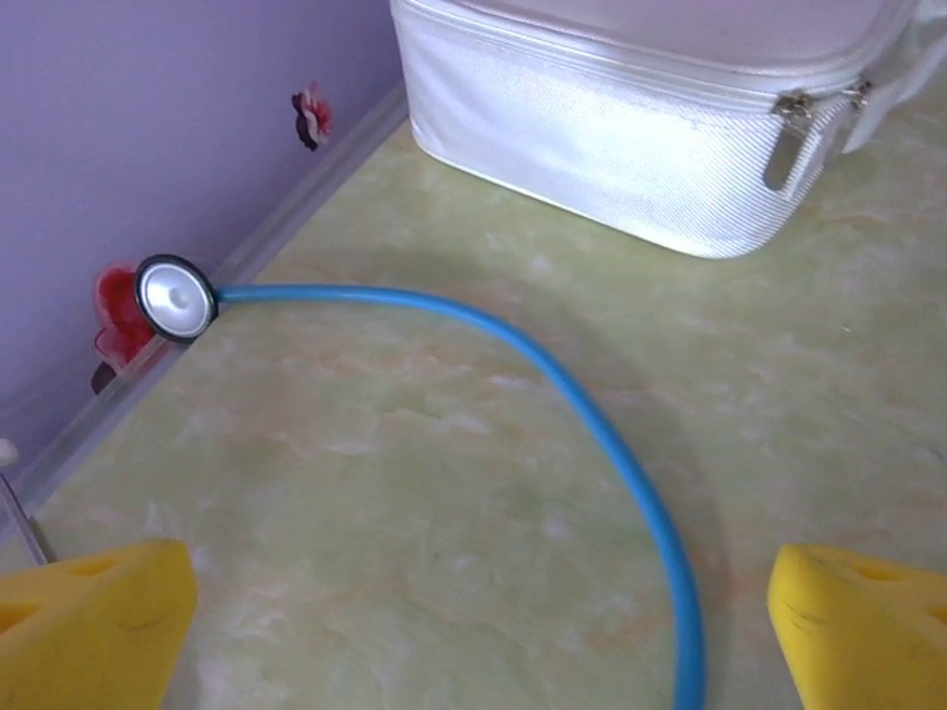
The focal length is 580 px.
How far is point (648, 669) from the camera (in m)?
0.181
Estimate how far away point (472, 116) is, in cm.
29.6
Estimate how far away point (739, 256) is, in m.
0.279
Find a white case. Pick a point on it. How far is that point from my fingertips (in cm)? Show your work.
Where the fingertips would meet: pixel (480, 536), depth ≈ 9.5 cm
White case: pixel (678, 122), depth ≈ 23.1 cm
Ahead = object depth - fingertip depth = 23.1 - 9.5 = 13.6 cm
Right of the fingertips ≈ 8.1 cm
Down from the fingertips ≈ -12.3 cm
Distance = √(ahead² + right² + down²) = √(13.6² + 8.1² + (-12.3)²) = 20.0 cm
